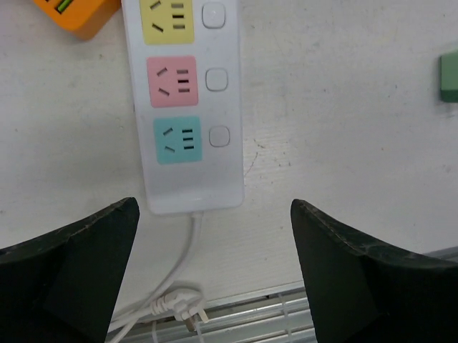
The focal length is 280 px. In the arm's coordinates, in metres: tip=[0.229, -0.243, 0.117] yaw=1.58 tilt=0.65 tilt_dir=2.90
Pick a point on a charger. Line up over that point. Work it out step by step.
Charger: pixel (80, 17)
Where the gripper would land: (200, 171)
Error right in the picture ≈ -0.075 m
Error up in the picture ≈ 0.107 m
Picture right, in the arm's axes = (cos(yaw), sin(yaw)) = (cos(1.58), sin(1.58)) = (-0.009, 1.000)
Picture up, in the arm's axes = (-sin(yaw), cos(yaw)) = (-1.000, -0.009)
Move = error right × picture right + error up × picture up = -0.075 × (-0.009, 1.000) + 0.107 × (-1.000, -0.009) = (-0.106, -0.076) m
Target = tip + move = (0.229, -0.243) + (-0.106, -0.076) = (0.123, -0.319) m
Distance to move = √((-0.106)² + (-0.076)²) = 0.130 m
Already lined up (within 0.02 m)? 0.130 ≥ 0.02, so no
